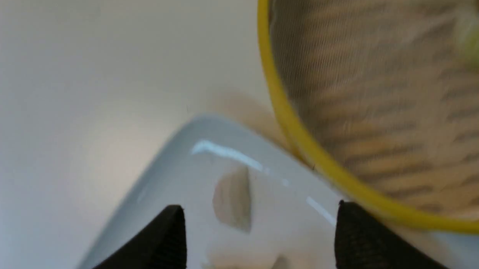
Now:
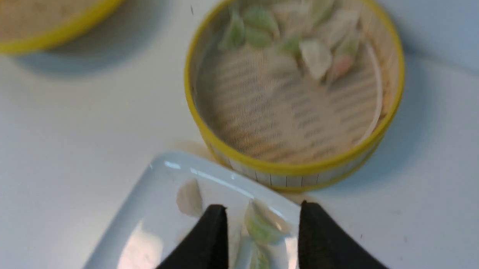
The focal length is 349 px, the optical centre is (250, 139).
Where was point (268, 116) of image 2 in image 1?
[394, 86]
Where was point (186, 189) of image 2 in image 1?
[230, 185]
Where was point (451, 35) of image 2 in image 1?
out of view
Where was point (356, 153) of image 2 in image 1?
out of view
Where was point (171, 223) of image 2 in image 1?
[200, 230]
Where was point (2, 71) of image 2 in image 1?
out of view
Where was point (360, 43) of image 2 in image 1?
out of view
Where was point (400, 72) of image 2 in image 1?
out of view
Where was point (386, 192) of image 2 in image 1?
out of view
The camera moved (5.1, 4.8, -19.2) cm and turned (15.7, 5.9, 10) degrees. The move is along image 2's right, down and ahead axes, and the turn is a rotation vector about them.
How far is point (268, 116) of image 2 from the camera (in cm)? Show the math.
Same point in image 1: (394, 86)
Lens distortion: small
With the camera's turn undone = (394, 86) rotated by (-15.7, -5.9, -10) degrees = (349, 162)
Shift in x = 349 - 268 = 81 px
Pixels from centre = 349 - 250 = 99 px
Depth = (focal length * move right - pixels from centre * move ahead) / shift = (349 * 5.1 - 99 * (-19.2)) / 81 = (1779.9 - (-1900.8)) / 81 = 3680.7 / 81 = 45.4 cm
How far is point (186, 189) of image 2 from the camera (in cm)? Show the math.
Same point in image 1: (230, 185)
Lens distortion: small
With the camera's turn undone = (230, 185) rotated by (-15.7, -5.9, -10) degrees = (208, 296)
Shift in y = 296 - 189 = 107 px
Pixels from centre = 296 - 139 = 157 px
Depth = (focal length * move down - pixels from centre * move ahead) / shift = (349 * 4.8 - 157 * (-19.2)) / 107 = (1675.2 - (-3014.4)) / 107 = 4689.6 / 107 = 43.8 cm
